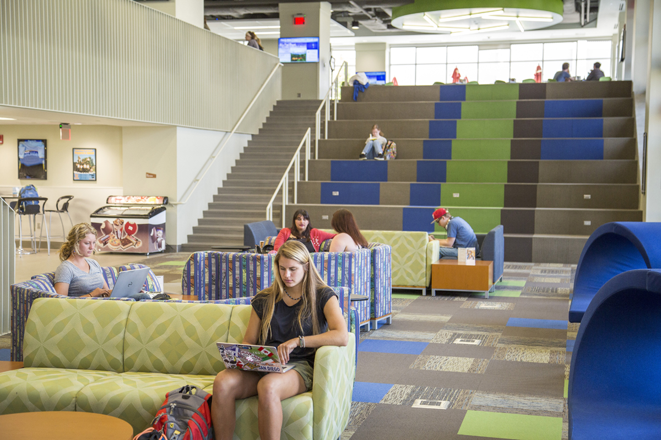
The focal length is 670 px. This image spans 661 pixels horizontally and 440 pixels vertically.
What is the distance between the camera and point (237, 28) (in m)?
23.2

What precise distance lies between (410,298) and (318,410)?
4.88m

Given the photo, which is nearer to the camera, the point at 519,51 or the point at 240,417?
the point at 240,417

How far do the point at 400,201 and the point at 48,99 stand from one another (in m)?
6.55

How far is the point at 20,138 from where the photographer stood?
1366 cm

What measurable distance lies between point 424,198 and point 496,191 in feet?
4.42

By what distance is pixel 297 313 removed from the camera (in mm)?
3449

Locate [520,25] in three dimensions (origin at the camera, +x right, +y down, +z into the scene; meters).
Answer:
(5.23, -5.38, 18.59)

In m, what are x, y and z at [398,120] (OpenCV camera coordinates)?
(1.53, -2.24, 15.15)

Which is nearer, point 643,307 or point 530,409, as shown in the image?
point 643,307

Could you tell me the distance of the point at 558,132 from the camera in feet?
46.3

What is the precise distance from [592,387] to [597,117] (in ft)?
41.9

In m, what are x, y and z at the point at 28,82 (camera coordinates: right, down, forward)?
(-4.04, -1.84, 9.02)

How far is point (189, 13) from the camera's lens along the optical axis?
13094 mm

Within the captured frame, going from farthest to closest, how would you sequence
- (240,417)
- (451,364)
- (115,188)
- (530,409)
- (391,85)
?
(391,85), (115,188), (451,364), (530,409), (240,417)

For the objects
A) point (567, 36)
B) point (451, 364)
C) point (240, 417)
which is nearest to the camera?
point (240, 417)

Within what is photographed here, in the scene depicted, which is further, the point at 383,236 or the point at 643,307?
the point at 383,236

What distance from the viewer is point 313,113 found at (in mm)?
16062

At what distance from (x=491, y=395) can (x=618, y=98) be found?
39.5 ft

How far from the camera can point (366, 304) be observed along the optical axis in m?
6.27

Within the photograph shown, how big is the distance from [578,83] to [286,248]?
13.6 metres

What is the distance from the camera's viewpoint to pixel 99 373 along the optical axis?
3.64m

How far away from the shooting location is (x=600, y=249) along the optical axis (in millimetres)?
5160
